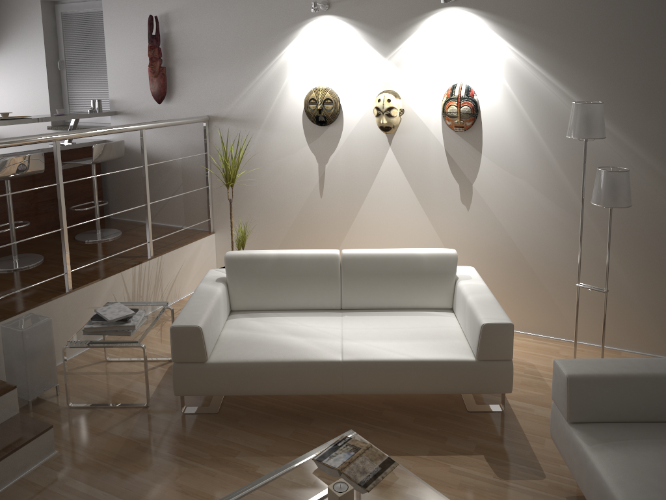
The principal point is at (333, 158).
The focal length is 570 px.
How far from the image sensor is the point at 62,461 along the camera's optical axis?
277cm

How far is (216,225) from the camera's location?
5.12 meters

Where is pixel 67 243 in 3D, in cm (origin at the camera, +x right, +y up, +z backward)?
(-175, -56, -374)

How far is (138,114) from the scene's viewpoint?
5.34m

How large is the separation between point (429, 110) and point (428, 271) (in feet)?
3.96

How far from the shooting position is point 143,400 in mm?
3286

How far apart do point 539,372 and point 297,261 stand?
5.39 feet

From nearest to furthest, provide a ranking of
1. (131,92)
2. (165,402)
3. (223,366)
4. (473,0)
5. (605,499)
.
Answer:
(605,499), (223,366), (165,402), (473,0), (131,92)

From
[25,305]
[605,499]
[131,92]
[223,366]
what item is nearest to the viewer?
[605,499]

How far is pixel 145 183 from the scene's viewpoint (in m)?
4.36

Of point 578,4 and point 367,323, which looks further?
point 578,4

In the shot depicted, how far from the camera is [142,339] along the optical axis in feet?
10.5

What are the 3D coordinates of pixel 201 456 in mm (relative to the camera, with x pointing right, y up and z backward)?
(-643, -1457, -2795)

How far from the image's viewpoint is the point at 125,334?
3.22 meters

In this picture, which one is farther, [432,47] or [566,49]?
[432,47]

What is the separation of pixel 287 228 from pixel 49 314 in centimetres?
188

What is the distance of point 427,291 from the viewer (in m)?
3.51

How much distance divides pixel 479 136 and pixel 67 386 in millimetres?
3002

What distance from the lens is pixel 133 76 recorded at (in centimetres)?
530

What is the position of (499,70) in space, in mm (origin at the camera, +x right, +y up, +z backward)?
(1129, 598, -3869)

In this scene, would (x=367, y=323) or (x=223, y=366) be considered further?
(x=367, y=323)

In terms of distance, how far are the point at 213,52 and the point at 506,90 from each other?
2.46 metres

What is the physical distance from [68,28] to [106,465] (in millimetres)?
4426
